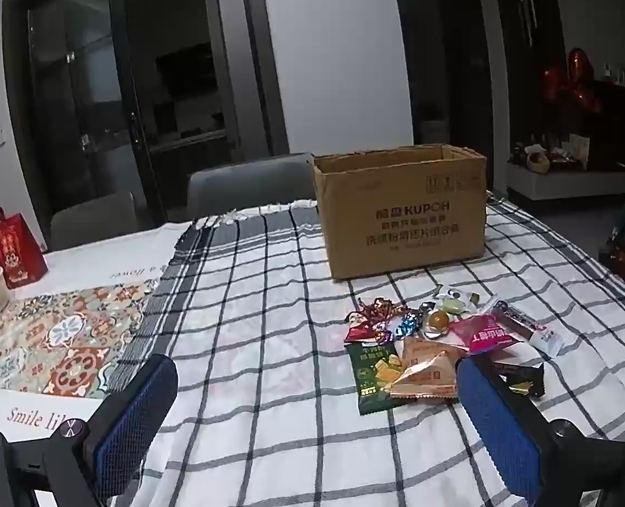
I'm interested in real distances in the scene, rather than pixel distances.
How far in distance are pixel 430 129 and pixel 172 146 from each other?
106.21 inches

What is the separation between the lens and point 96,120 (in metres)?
1.46

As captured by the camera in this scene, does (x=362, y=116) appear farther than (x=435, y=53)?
No

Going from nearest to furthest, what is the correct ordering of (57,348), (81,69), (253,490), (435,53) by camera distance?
(253,490) → (57,348) → (81,69) → (435,53)

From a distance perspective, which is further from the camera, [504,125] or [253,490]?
[504,125]

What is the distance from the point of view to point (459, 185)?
0.41 metres

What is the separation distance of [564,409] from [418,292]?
0.24 m

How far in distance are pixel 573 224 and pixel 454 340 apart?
2.53m

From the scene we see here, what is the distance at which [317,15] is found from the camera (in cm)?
124.1

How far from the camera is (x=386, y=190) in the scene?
41.5 centimetres

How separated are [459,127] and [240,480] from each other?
374.8 centimetres

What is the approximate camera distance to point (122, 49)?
1293 mm

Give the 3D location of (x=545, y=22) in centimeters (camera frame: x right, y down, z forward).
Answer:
(184.1, -185.6, 173.3)

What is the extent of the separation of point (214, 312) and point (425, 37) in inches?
143.51

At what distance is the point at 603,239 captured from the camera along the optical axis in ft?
5.82

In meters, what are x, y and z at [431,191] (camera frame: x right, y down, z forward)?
(0.154, -0.081, 0.418)

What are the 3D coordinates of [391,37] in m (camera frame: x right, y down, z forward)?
(0.355, -0.994, 1.298)

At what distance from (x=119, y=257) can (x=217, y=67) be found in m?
1.30

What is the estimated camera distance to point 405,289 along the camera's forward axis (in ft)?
1.42

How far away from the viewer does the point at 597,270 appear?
377 mm

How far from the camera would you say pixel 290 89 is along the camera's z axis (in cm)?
139.8

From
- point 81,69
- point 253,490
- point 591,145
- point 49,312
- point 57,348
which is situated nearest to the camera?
point 253,490
